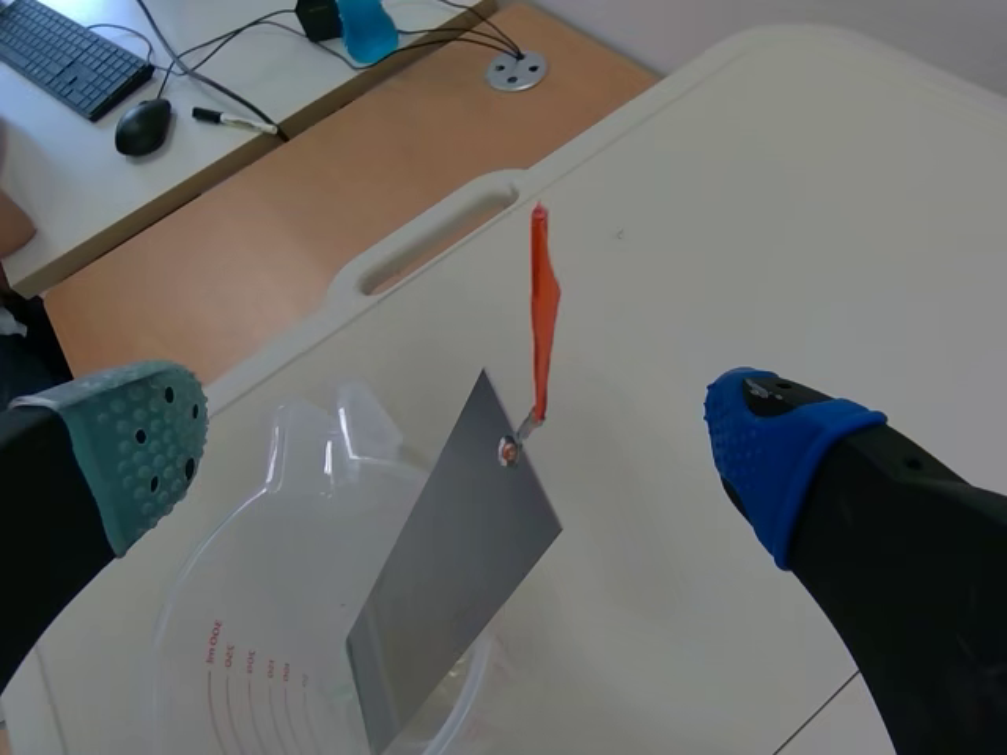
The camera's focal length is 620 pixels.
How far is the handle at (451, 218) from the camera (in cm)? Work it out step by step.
True size ≈ 13.1 cm
Endpoints: (326, 299), (523, 172)
Size in the image = √((523 - 326)² + (299 - 172)²) = 234 px
Depth = focal length × true size / size in the image = 620 × 13.1 / 234 = 34.7 cm
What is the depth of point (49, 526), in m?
0.078
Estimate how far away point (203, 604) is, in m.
0.180
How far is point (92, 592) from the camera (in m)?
0.270
